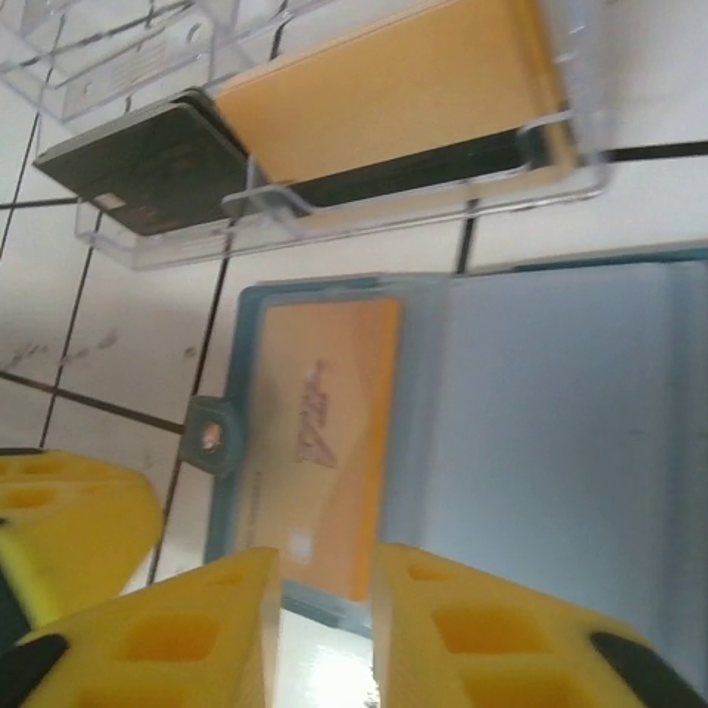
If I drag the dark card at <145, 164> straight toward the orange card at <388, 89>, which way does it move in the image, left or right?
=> right
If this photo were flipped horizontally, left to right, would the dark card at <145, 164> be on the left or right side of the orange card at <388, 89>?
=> right
